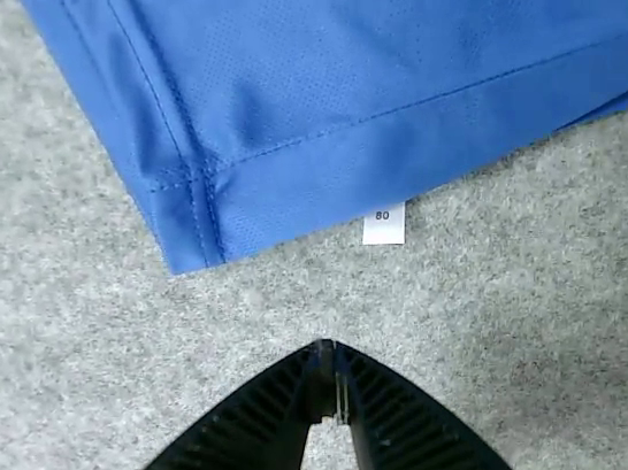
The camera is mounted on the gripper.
object width the small white tag ... 1.4 cm
